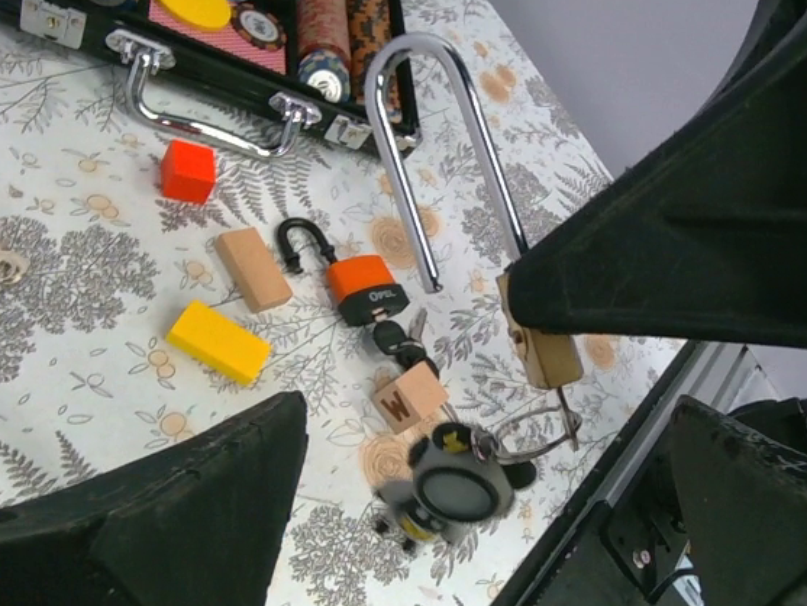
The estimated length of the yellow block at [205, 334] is 50 millimeters.
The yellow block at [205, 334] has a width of 27 millimeters.
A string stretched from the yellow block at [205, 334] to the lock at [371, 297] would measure 106 millimeters.
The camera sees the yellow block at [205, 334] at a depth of 334 millimeters.
